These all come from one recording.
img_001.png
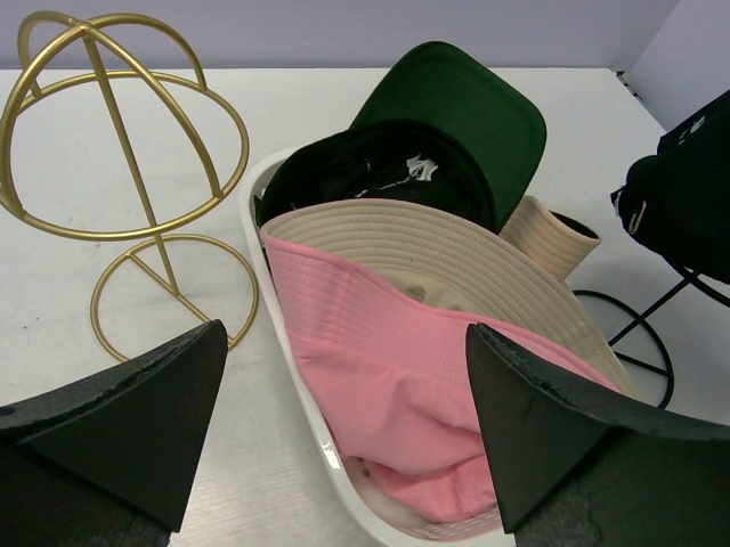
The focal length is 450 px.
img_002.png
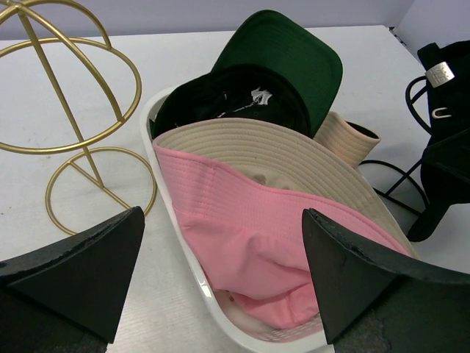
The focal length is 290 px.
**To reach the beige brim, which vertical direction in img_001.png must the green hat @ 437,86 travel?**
down

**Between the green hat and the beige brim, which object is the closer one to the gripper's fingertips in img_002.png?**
beige brim

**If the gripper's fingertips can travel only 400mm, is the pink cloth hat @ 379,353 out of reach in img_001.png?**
no

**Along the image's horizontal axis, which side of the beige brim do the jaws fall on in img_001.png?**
left

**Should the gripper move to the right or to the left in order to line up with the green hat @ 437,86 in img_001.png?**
right

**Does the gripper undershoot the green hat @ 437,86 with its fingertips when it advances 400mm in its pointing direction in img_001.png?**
no

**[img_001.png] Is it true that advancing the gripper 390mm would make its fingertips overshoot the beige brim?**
yes

